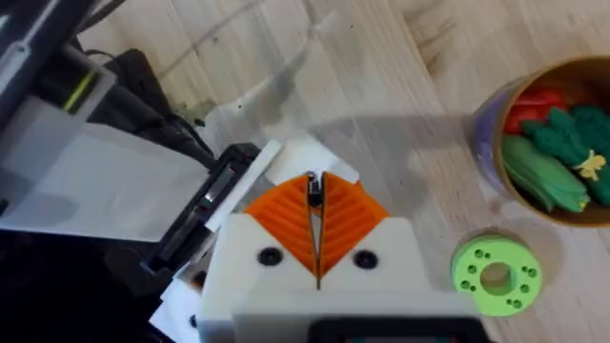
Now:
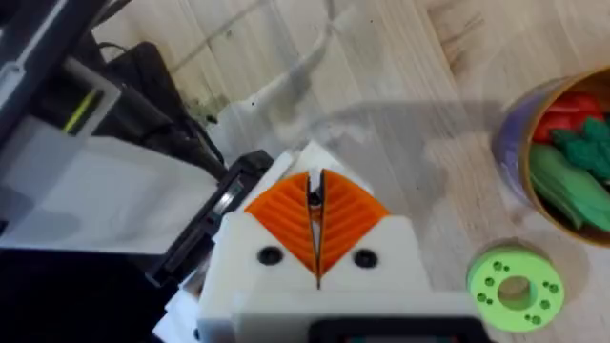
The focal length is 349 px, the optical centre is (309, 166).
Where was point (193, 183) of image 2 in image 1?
[185, 172]
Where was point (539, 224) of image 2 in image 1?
[516, 212]
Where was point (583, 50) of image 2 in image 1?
[547, 49]
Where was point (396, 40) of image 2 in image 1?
[376, 43]
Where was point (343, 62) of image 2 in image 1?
[326, 64]
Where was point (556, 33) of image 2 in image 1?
[521, 34]
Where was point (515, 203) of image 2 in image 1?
[493, 194]
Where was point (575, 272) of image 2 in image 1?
[550, 256]
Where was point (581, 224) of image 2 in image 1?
[552, 206]
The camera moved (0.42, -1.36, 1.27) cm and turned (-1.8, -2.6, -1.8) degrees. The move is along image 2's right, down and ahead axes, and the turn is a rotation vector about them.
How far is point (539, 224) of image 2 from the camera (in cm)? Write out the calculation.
In image 1: (516, 212)
Lens distortion: small
Without the rotation = (516, 212) rotated by (1.8, 2.6, 1.8) degrees = (536, 209)
Disparity in y = 209 - 224 = -15 px
Pixels from centre = 209 - 166 = 43 px
Depth = (focal length · move down - pixels from centre · move ahead) / disparity = (349 · (-1.36) - 43 · 1.27) / (-15) = (-474.64 - 54.61) / (-15) = -529.25 / (-15) = 35.3 cm
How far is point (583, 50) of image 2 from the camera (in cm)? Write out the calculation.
In image 1: (547, 49)
Lens distortion: small
Without the rotation = (547, 49) rotated by (1.8, 2.6, 1.8) degrees = (578, 41)
Disparity in y = 41 - 50 = -9 px, too small to triangulate
Depth ≈ 33.2 cm
